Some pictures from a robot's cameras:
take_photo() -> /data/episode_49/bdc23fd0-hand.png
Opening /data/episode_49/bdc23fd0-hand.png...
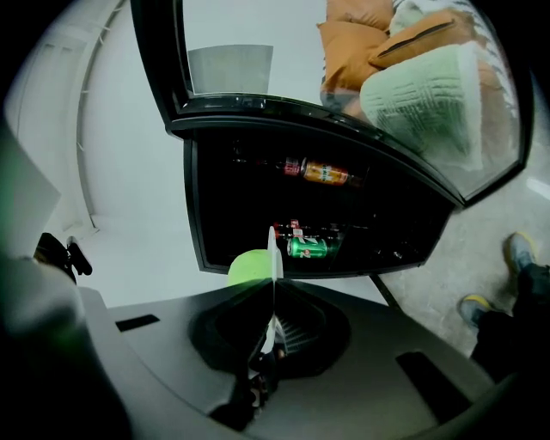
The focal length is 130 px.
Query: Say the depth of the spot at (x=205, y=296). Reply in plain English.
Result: From the viewpoint of this photo, the spot at (x=205, y=296) is 6.0 cm away.
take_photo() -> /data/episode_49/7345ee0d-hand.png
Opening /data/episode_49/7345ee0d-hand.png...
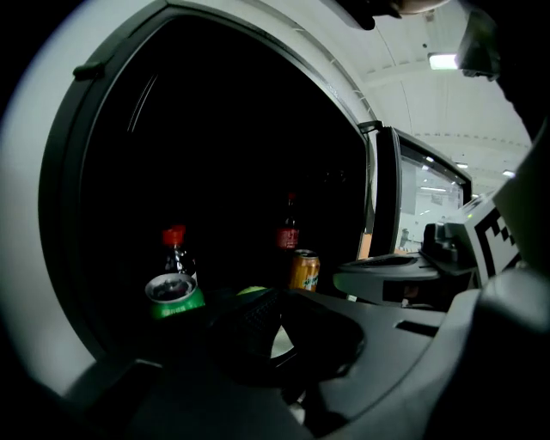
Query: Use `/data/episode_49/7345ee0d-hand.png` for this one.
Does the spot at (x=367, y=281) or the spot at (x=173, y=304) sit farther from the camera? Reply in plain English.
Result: Given the spot at (x=367, y=281) and the spot at (x=173, y=304), the farther one from the lens is the spot at (x=367, y=281).
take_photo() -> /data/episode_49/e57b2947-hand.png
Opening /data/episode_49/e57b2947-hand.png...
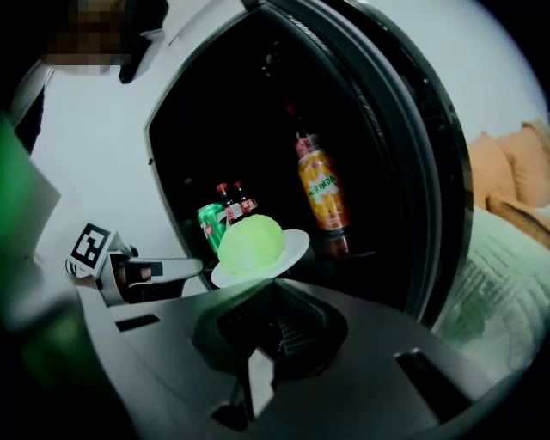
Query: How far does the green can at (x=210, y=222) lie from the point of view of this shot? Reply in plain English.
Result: The green can at (x=210, y=222) is at a depth of 24.5 cm.
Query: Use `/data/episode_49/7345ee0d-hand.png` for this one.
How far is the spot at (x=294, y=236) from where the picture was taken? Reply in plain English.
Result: In camera coordinates, the spot at (x=294, y=236) has a depth of 28.5 cm.
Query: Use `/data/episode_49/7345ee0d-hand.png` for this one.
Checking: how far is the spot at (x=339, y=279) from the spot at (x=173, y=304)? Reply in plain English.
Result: The actual distance between the spot at (x=339, y=279) and the spot at (x=173, y=304) is close to 16.7 cm.
